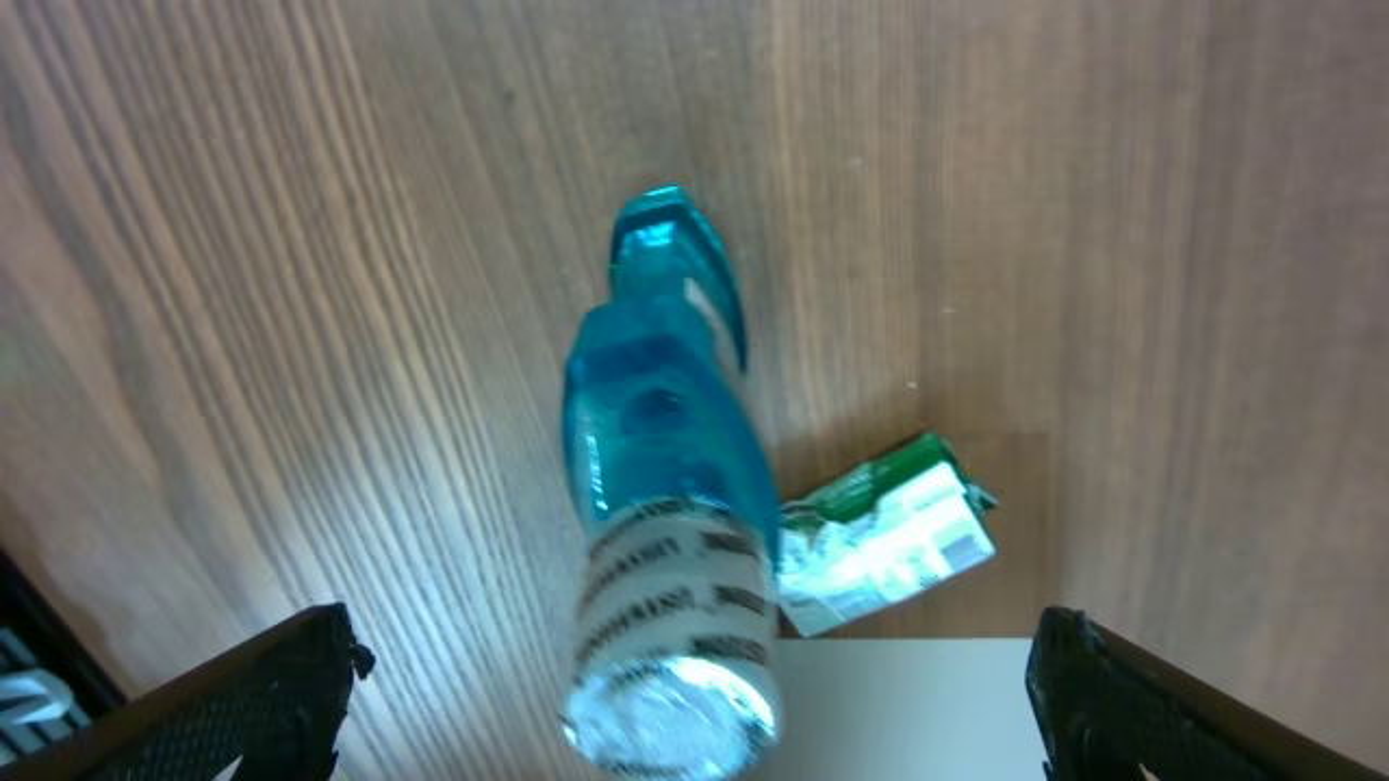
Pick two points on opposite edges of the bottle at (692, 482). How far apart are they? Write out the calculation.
Actual size ≈ 3.9 cm
Opposite edges: (570, 483), (774, 482)
Size in the image = √((774 − 570)² + (483 − 482)²) = 204 px
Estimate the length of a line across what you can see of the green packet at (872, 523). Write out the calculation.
Actual size ≈ 5.5 cm
Opposite edges: (848, 474), (909, 596)
Size in the image = √((909 − 848)² + (596 − 474)²) = 136 px
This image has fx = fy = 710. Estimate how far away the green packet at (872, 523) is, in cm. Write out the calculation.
Depth = focal length × actual size / size in the image = 710 × 5.5 / 136 = 28.7 cm
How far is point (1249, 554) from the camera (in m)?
0.309
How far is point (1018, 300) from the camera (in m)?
0.253
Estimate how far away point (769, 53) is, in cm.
21.6
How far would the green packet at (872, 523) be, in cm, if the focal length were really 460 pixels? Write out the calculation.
Depth = focal length × actual size / size in the image = 460 × 5.5 / 136 = 18.6 cm
